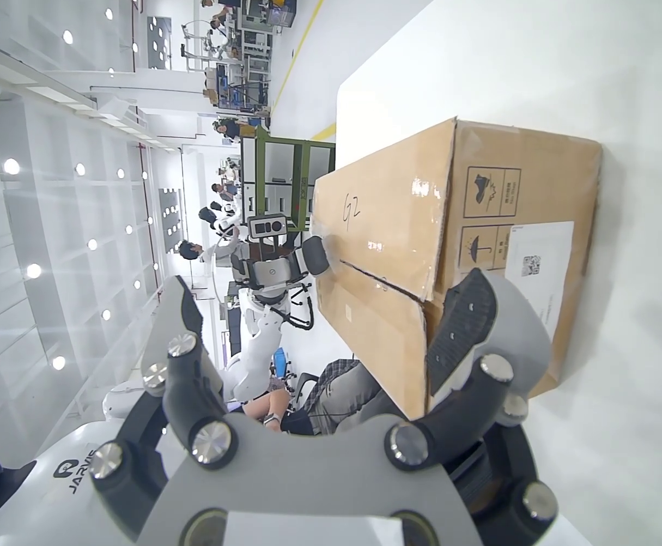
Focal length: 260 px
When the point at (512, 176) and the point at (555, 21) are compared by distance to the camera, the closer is the point at (512, 176).
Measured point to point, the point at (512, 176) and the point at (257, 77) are 6174 millimetres apart.
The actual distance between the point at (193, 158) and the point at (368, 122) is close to 6668 millimetres.
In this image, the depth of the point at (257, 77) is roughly 4825 millimetres.
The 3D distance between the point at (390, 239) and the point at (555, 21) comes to 267 millimetres.
